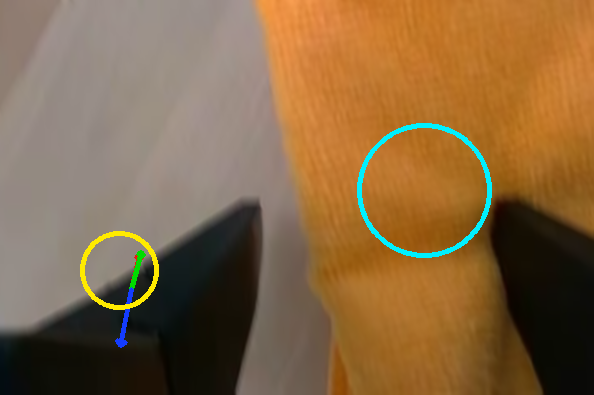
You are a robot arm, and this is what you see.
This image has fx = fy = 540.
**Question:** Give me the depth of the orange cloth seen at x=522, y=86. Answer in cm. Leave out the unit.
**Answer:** 10.2

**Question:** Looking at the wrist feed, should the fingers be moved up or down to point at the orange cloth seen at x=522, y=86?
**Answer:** up

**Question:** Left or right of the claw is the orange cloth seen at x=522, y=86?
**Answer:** right

